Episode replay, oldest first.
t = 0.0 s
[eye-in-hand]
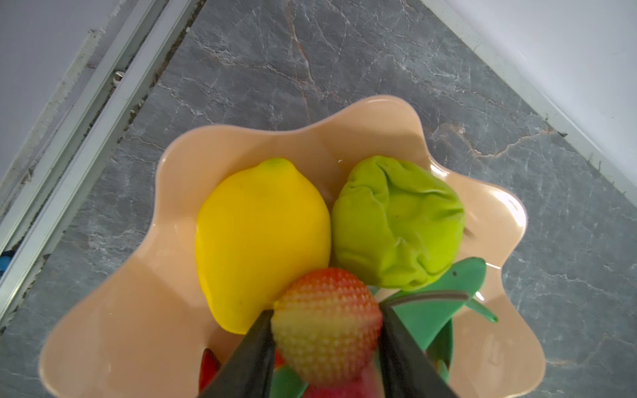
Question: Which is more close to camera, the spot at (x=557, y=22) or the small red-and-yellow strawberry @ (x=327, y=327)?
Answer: the small red-and-yellow strawberry @ (x=327, y=327)

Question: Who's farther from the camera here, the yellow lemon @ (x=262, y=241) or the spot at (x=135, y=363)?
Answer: the spot at (x=135, y=363)

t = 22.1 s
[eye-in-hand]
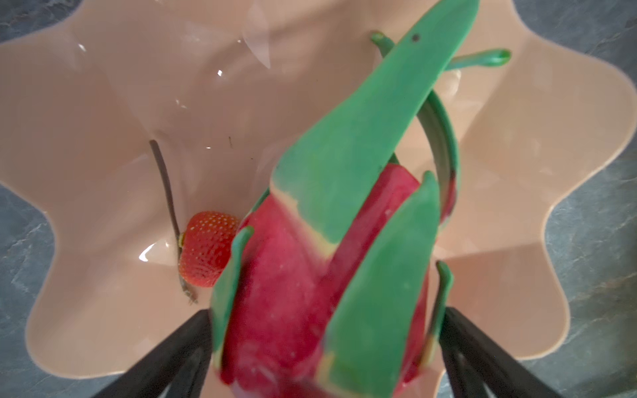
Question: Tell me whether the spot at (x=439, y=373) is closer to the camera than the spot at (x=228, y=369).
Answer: no

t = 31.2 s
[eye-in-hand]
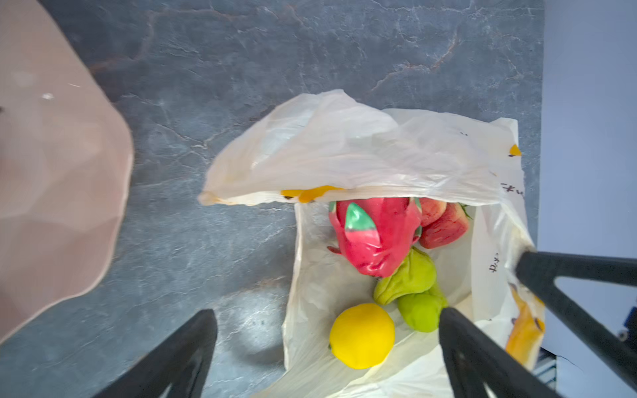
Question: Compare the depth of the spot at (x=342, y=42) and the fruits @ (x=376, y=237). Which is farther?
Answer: the spot at (x=342, y=42)

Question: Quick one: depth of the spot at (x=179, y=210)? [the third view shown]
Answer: about 9 in

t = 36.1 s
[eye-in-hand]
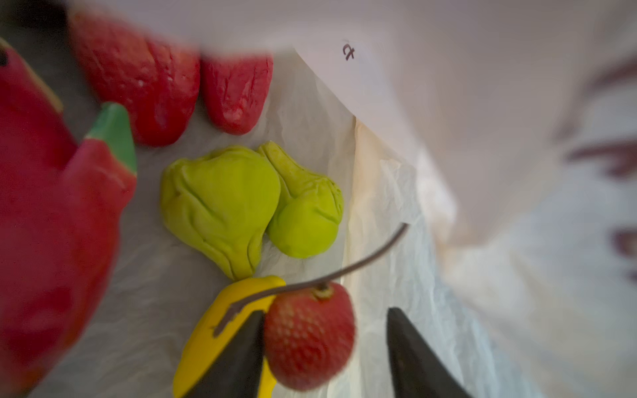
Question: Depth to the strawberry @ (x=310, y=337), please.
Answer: about 3 in

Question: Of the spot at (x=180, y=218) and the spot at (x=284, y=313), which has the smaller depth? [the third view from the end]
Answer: the spot at (x=284, y=313)

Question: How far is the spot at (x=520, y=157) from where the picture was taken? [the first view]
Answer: about 8 in

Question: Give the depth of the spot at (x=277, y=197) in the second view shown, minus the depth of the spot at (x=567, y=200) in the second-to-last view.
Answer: -14 in

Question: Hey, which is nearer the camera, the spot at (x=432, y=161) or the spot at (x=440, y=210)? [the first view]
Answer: the spot at (x=440, y=210)

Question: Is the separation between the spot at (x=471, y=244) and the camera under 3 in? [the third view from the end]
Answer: no

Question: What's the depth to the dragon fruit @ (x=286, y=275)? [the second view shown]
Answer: about 3 in

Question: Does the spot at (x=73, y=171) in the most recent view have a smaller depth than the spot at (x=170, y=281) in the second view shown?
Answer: yes

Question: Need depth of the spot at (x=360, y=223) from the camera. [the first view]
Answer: about 4 in

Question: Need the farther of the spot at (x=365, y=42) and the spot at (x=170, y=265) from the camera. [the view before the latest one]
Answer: the spot at (x=365, y=42)

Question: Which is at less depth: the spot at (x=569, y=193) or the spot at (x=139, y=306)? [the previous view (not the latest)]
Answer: the spot at (x=139, y=306)

